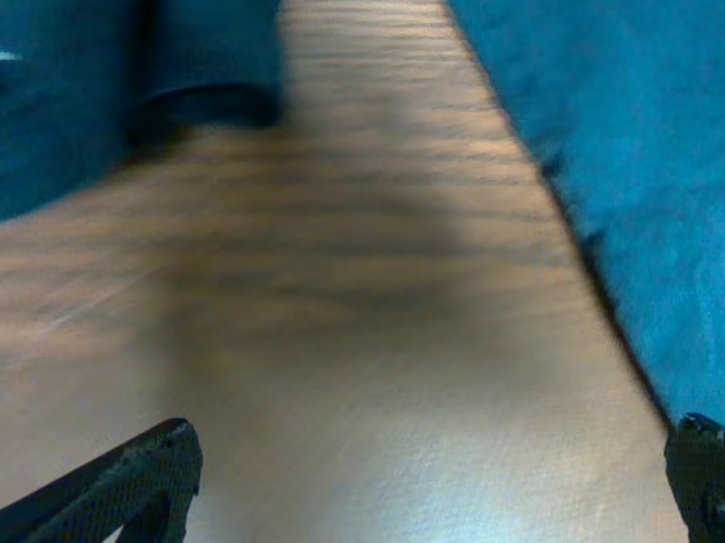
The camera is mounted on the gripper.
(1) Up or down, in the image from the gripper's camera, to point the fingers at the navy fabric at <713, 105>? Reply in plain English.
Solution: For the fingers to point right at the navy fabric at <713, 105>, the wrist-cam view says move up.
(2) What's the along-axis gap between the gripper tips and the navy fabric at <713, 105> in cm? Reply in plain English.
Solution: The along-axis distance from the fingertips to the navy fabric at <713, 105> works out to 14.5 centimetres.
(3) Is the navy fabric at <713, 105> positioned to the left or right of the gripper in this frame? Reply in plain English.
Solution: With respect to the fingers, the navy fabric at <713, 105> is located on the right.
